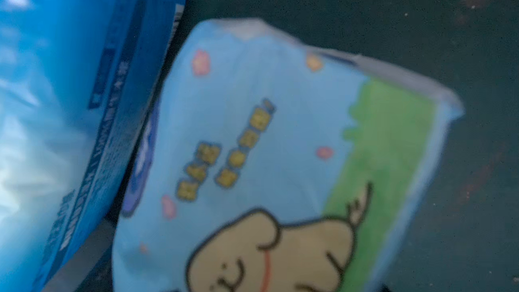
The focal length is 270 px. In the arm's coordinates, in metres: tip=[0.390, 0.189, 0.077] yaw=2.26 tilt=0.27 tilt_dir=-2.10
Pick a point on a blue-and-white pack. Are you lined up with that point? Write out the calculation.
Blue-and-white pack: at (8, 16)
Where the gripper would land: (234, 183)
Error right in the image ≈ -0.046 m
Error up in the image ≈ 0.077 m
Image right, in the arm's axes = (cos(yaw), sin(yaw)) = (cos(2.26), sin(2.26)) = (-0.636, 0.772)
Image up, in the arm's axes = (-sin(yaw), cos(yaw)) = (-0.772, -0.636)
Move = error right * image right + error up * image up = -0.046 * (-0.636, 0.772) + 0.077 * (-0.772, -0.636) = (-0.030, -0.084) m
Goal = tip + move = (0.390, 0.189) + (-0.030, -0.084) = (0.360, 0.105) m
Length of the move = sqrt((-0.030)^2 + (-0.084)^2) = 0.089 m
Lined up (within 0.02 m)? 0.089 >= 0.02, so no
